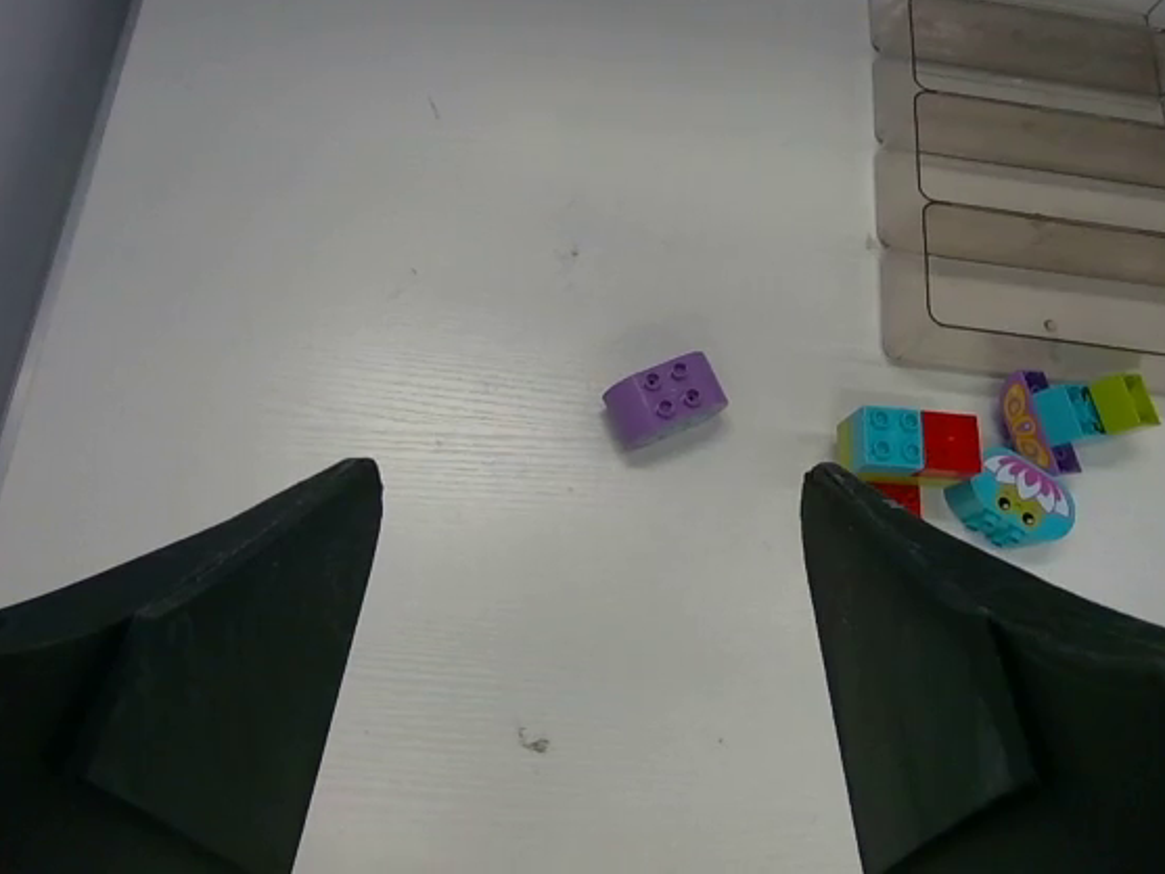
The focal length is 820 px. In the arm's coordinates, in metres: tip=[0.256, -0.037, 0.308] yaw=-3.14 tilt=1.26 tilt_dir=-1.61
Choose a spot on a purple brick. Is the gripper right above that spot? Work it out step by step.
Purple brick: at (668, 398)
Going straight down, the gripper lands at: (531, 624)
Gap right in the image ≈ 0.065 m
Gap up in the image ≈ 0.111 m
Image right, in the arm's axes = (cos(yaw), sin(yaw)) = (cos(-3.14), sin(-3.14)) = (-1.000, -0.002)
Image up, in the arm's axes = (-sin(yaw), cos(yaw)) = (0.002, -1.000)
Move = gap right × image right + gap up × image up = 0.065 × (-1.000, -0.002) + 0.111 × (0.002, -1.000) = (-0.065, -0.111) m
Target = tip + move = (0.256, -0.037) + (-0.065, -0.111) = (0.191, -0.148) m
Length of the move = √((-0.065)² + (-0.111)²) = 0.129 m
Lined up (within 0.02 m)? 0.129 ≥ 0.02, so no
